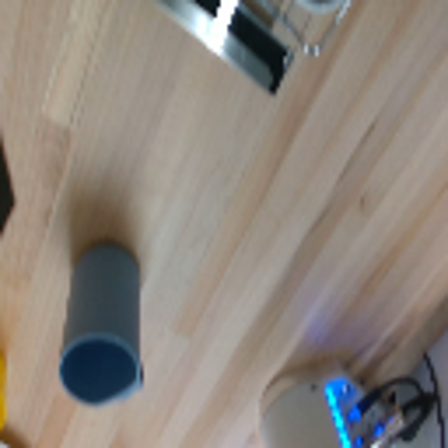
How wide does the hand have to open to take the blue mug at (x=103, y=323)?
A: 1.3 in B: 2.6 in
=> B
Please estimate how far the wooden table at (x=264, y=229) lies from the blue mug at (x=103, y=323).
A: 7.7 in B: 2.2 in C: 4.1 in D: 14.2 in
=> A
